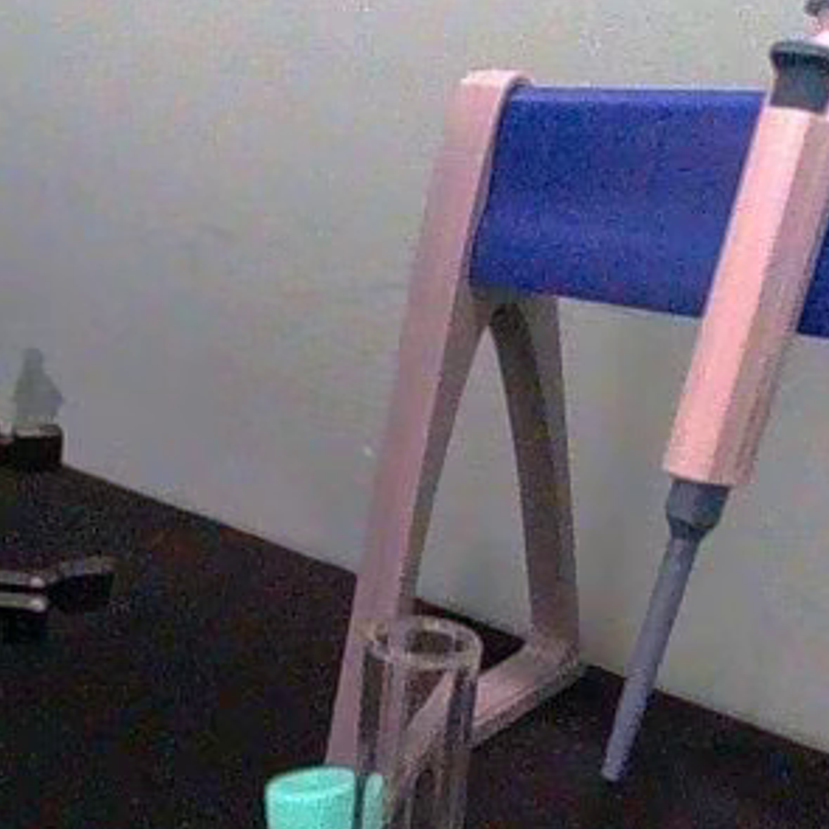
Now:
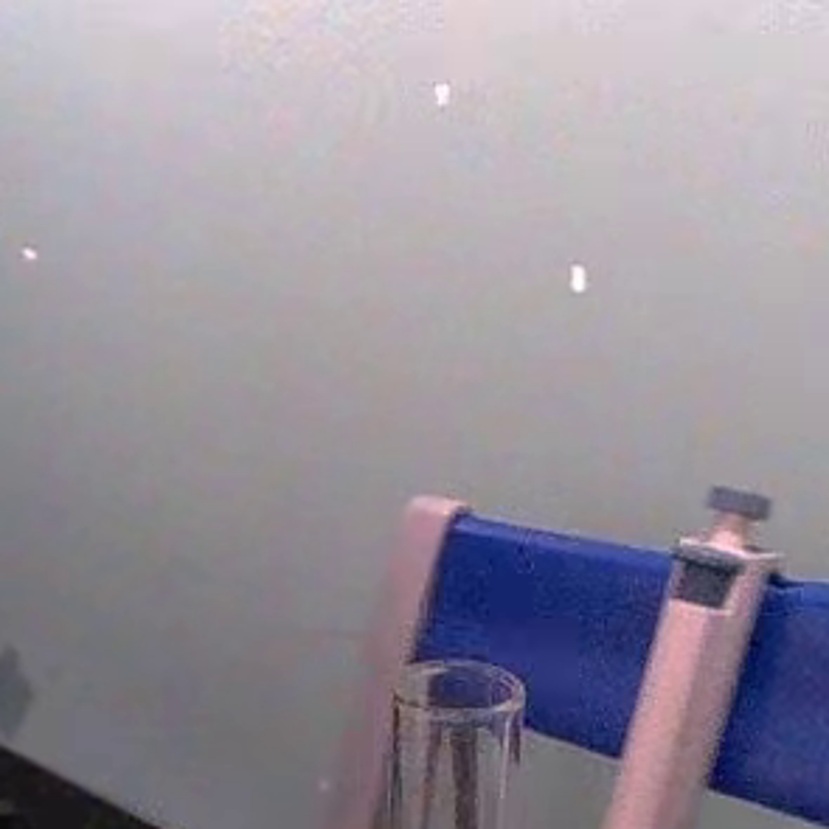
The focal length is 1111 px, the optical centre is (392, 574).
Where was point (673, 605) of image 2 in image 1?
[769, 113]
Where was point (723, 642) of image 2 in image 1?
[822, 154]
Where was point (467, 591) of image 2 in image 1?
[526, 172]
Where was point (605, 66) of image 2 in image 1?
out of view
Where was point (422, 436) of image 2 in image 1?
[464, 50]
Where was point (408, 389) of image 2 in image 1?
out of view
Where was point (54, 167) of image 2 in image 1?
out of view
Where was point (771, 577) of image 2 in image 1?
out of view
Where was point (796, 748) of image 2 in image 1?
out of view
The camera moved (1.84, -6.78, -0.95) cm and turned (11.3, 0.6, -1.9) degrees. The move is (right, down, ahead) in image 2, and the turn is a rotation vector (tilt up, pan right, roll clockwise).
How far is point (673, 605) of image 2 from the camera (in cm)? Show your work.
Match in image 1: (769, 113)
Lens distortion: small
Without the rotation = (769, 113) rotated by (-11.3, -0.6, 1.9) degrees = (746, 366)
Shift in y = 366 - 605 = -239 px
Pixels from centre = 366 - 574 = -208 px
Depth = (focal length * move down - pixels from centre * move ahead) / shift = (1111 * (-6.78) - (-208) * (-0.95)) / (-239) = (-7532.58 - 197.6) / (-239) = -7730.18 / (-239) = 32.3 cm
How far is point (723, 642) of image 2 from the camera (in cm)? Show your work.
Match in image 1: (822, 154)
Lens distortion: small
Without the rotation = (822, 154) rotated by (-11.3, -0.6, 1.9) degrees = (797, 404)
Shift in y = 404 - 642 = -238 px
Pixels from centre = 404 - 574 = -170 px
Depth = (focal length * move down - pixels from centre * move ahead) / shift = (1111 * (-6.78) - (-170) * (-0.95)) / (-238) = (-7532.58 - 161.5) / (-238) = -7694.08 / (-238) = 32.3 cm
